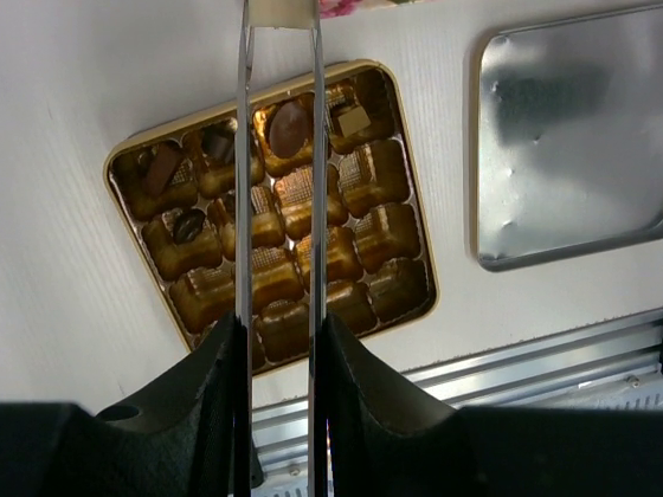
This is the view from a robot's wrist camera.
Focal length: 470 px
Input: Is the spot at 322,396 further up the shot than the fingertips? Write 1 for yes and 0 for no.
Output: 0
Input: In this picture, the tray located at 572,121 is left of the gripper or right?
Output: right
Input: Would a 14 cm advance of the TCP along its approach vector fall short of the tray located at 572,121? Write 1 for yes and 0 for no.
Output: 1
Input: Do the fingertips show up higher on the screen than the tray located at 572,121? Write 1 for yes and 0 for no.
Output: 0
